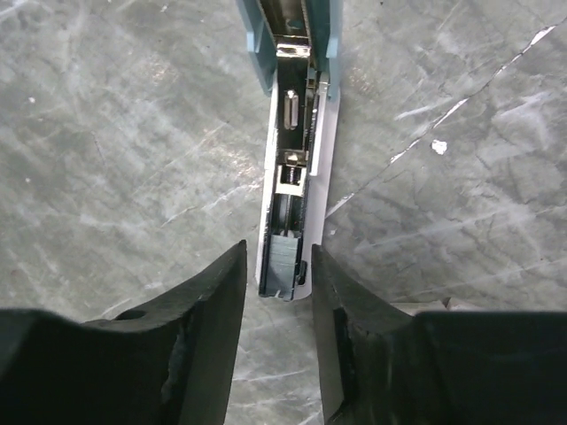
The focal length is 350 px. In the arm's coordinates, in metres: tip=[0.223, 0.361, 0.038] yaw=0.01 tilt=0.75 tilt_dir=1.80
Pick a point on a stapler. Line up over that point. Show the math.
Stapler: at (292, 34)
Where the gripper would land: (277, 254)
Error right in the image ≈ 0.012 m
Error up in the image ≈ 0.080 m
Image right, in the arm's axes = (cos(yaw), sin(yaw)) = (cos(0.01), sin(0.01)) = (1.000, 0.010)
Image up, in the arm's axes = (-sin(yaw), cos(yaw)) = (-0.010, 1.000)
Move = error right × image right + error up × image up = 0.012 × (1.000, 0.010) + 0.080 × (-0.010, 1.000) = (0.011, 0.080) m
New position = tip + move = (0.223, 0.361) + (0.011, 0.080) = (0.234, 0.441) m
Length of the move = √(0.011² + 0.080²) = 0.081 m
Already lined up (within 0.02 m)? 0.081 ≥ 0.02, so no
